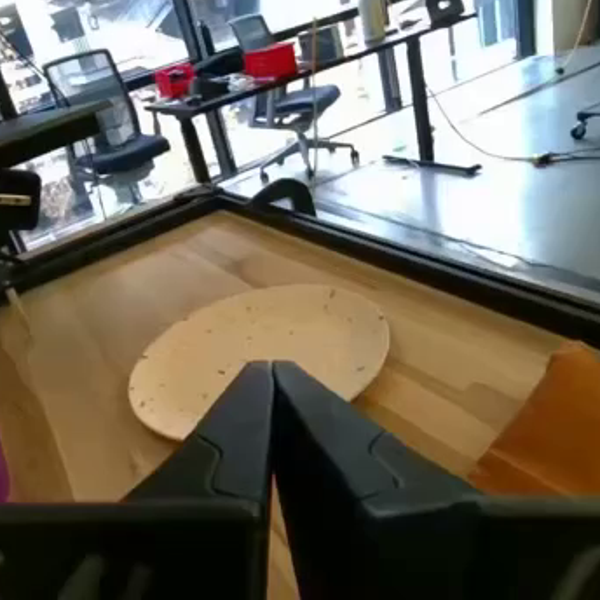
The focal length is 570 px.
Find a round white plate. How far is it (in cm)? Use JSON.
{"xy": [306, 323], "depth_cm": 49.4}
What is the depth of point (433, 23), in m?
3.266
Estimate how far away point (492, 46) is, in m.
4.927
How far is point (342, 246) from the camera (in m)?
0.615
